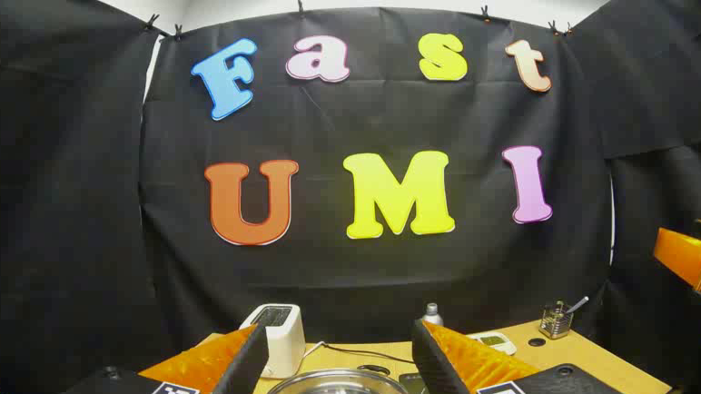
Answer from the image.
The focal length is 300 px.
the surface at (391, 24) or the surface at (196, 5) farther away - The surface at (196, 5)
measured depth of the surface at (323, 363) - 0.623 meters
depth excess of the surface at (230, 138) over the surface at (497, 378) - 0.839 meters
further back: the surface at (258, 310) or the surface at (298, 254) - The surface at (298, 254)
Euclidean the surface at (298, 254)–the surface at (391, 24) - 1.056 meters
